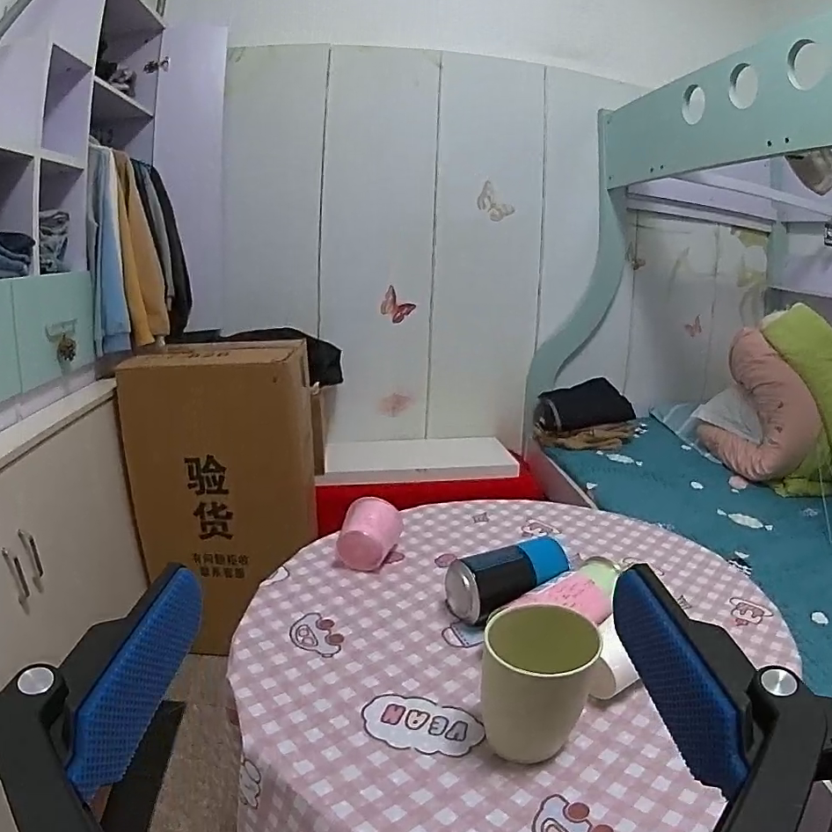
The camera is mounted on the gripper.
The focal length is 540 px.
Quick one: is the small pink cup near 369,532 under 10 centimeters wide? Yes.
Estimate the distance that separates the cardboard box near 218,420 and the white paper cup near 540,651. In centimetres, please. 97.2 centimeters.
Could you check which is nearer to the camera, the cardboard box near 218,420 or the white paper cup near 540,651? The white paper cup.
